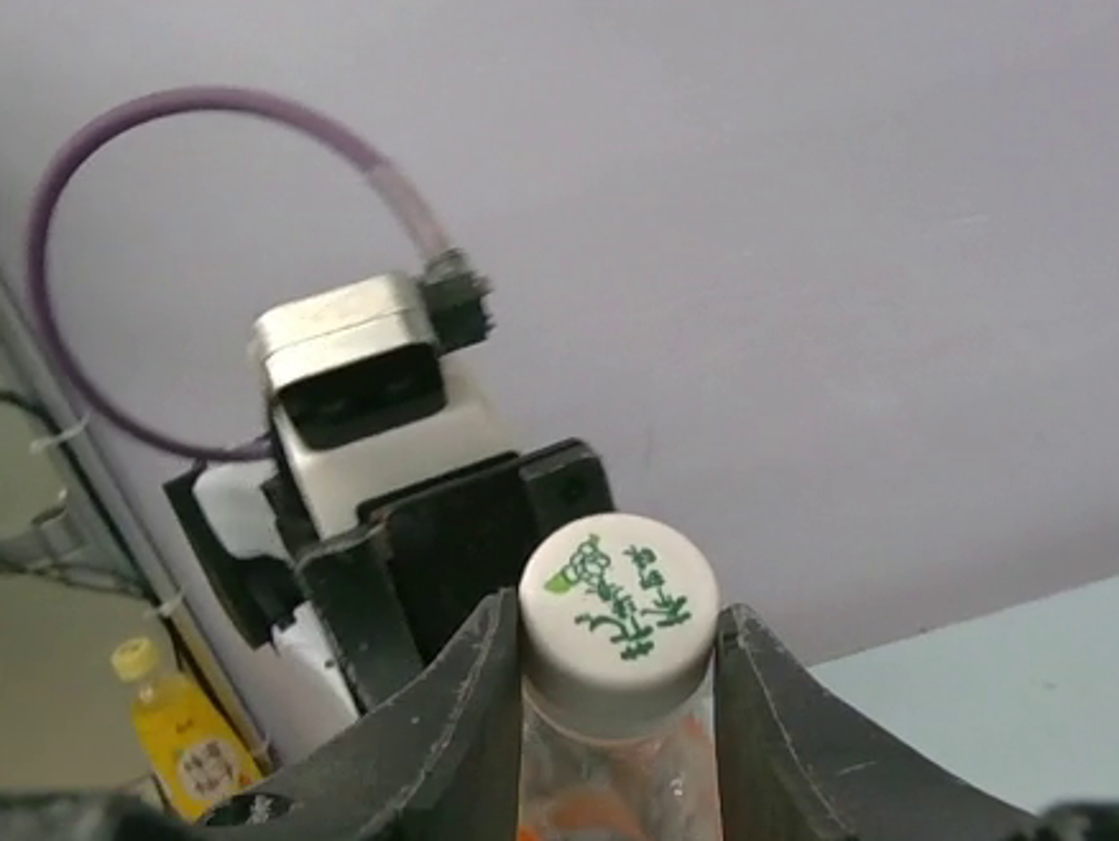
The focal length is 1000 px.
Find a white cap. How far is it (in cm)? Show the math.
Pixel: (616, 589)
Edge pixels: (613, 514), (629, 738)
Size in the image = sqrt((629 - 613)^2 + (738 - 514)^2) = 225 px
Actual size: about 3.2 cm
Depth = focal length * actual size / size in the image = 1000 * 3.2 / 225 = 14.2 cm
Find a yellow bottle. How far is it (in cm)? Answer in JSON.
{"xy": [203, 765], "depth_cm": 76.0}
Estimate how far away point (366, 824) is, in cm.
6.9
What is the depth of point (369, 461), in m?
0.27
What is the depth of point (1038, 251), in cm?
79.2
